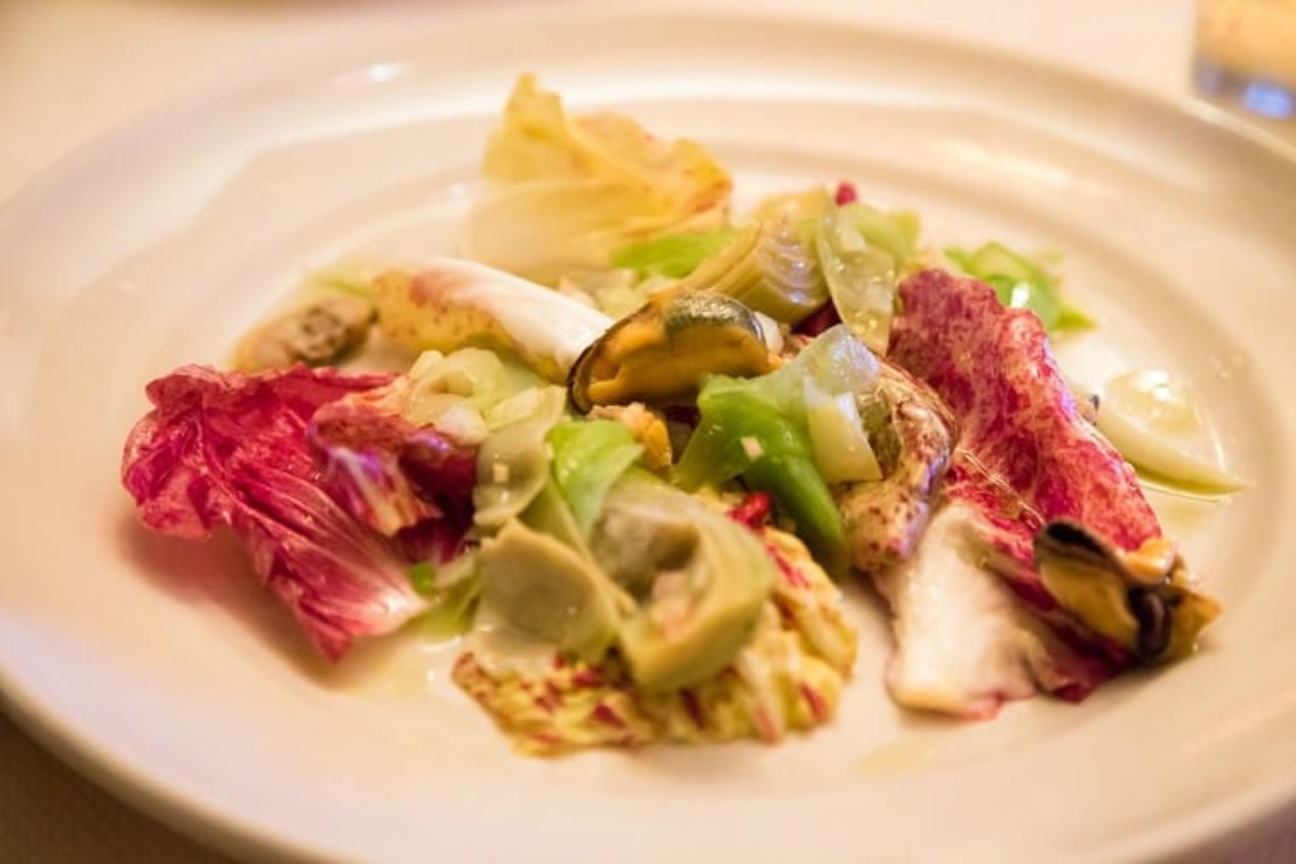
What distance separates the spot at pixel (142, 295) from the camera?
15.9 inches
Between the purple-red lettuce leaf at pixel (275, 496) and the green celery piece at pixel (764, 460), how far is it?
3.5 inches
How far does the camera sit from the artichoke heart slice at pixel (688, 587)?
12.5 inches
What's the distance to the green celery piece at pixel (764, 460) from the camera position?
13.7 inches
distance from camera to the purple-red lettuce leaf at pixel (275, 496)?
13.5 inches
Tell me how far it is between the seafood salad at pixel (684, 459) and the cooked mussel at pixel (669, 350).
0.8 inches
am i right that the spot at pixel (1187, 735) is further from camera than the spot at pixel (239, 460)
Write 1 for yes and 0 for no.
0
